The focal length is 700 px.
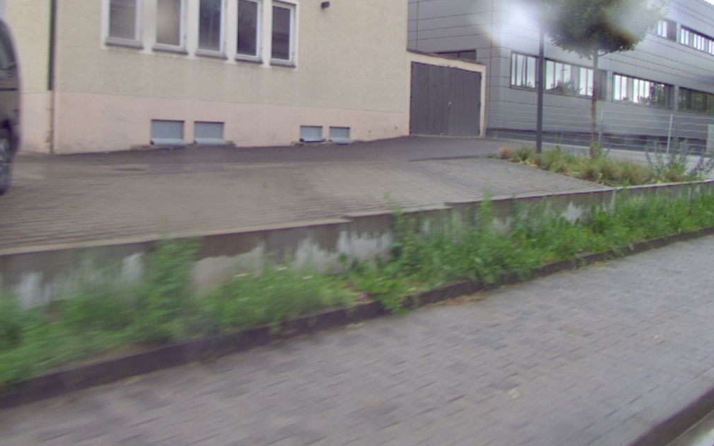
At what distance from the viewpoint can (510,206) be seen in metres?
7.85

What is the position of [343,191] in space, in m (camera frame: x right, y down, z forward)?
(-0.18, -0.37, 8.54)

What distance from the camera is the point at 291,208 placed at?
6857mm

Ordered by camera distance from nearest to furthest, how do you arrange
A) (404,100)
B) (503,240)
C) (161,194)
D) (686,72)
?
(503,240) → (161,194) → (404,100) → (686,72)

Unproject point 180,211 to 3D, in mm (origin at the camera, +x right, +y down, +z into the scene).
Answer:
(-1617, -91, 6266)

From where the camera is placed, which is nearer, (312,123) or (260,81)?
(260,81)

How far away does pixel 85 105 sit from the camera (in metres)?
13.5

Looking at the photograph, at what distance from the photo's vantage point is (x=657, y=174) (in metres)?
13.4

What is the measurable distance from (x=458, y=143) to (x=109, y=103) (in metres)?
10.9

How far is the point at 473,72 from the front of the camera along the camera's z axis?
25.7 metres

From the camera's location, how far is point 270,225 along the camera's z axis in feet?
17.3

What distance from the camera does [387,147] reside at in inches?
748

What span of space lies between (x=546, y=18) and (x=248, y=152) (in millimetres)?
6672

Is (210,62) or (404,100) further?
(404,100)

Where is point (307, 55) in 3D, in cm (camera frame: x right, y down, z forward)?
(-131, -436, 1872)

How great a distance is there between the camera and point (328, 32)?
1928 cm

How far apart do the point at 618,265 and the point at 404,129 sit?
1493cm

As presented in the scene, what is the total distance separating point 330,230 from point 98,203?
242cm

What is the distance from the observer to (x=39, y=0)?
1341 centimetres

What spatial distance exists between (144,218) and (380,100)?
16264 mm

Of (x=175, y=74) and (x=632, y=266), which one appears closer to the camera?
(x=632, y=266)

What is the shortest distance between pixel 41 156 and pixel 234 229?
9.74m

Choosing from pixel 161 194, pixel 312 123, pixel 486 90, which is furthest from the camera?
pixel 486 90
